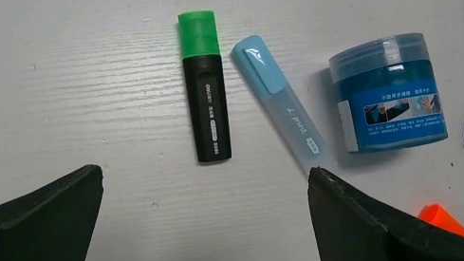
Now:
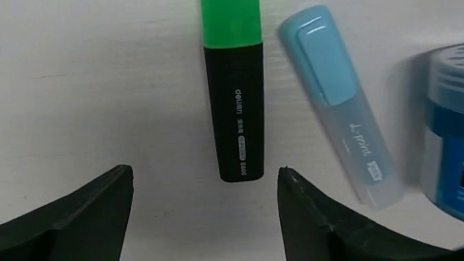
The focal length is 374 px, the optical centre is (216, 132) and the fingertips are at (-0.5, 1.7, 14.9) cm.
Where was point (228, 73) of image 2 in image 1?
[200, 72]
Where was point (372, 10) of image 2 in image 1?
[287, 41]
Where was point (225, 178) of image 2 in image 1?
[202, 160]
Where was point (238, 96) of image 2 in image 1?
[208, 89]
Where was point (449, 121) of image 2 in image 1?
[348, 86]
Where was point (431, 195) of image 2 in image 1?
[354, 147]
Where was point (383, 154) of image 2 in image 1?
[316, 134]
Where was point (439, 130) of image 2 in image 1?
[345, 96]
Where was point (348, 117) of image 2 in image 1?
[285, 103]
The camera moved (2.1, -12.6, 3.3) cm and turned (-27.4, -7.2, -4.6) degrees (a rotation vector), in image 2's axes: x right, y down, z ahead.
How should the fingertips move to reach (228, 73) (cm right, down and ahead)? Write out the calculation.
In image 1: (200, 72)
Lens distortion: small
Without the rotation = (200, 72) rotated by (27.4, 7.2, 4.6) degrees = (264, -145)
Disparity in y = -145 − 73 = -218 px
Pixels from centre = -145 − 132 = -277 px
Depth = (focal length × move down − pixels from centre × move ahead) / disparity = (374 × (-12.6) − (-277) × 3.3) / (-218) = (-4712.4 − (-914.1)) / (-218) = -3798.3 / (-218) = 17.4 cm
Right of the camera = (x − centre x) × depth / focal length = (228 − 216) × 17.4 / 374 = 0.6 cm
Down from the camera = (y − centre y) × depth / focal length = (73 − 132) × 17.4 / 374 = -2.7 cm
From the fingertips = (right, down, depth) − fingertips = (0.6, -2.7, 17.4) − (-0.5, 1.7, 14.9) = (1.1, -4.4, 2.5) cm
Would the fingertips close on that exact spot? no
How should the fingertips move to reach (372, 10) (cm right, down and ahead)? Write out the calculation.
In image 1: (287, 41)
Lens distortion: small
Without the rotation = (287, 41) rotated by (27.4, 7.2, 4.6) degrees = (385, -192)
Disparity in y = -192 − 10 = -202 px
Pixels from centre = -192 − 132 = -324 px
Depth = (focal length × move down − pixels from centre × move ahead) / disparity = (374 × (-12.6) − (-324) × 3.3) / (-202) = (-4712.4 − (-1069.2)) / (-202) = -3643.2 / (-202) = 18.0 cm
Right of the camera = (x − centre x) × depth / focal length = (372 − 216) × 18.0 / 374 = 7.5 cm
Down from the camera = (y − centre y) × depth / focal length = (10 − 132) × 18.0 / 374 = -5.9 cm
From the fingertips = (right, down, depth) − fingertips = (7.5, -5.9, 18.0) − (-0.5, 1.7, 14.9) = (8.0, -7.6, 3.1) cm
Would the fingertips close on that exact spot? no
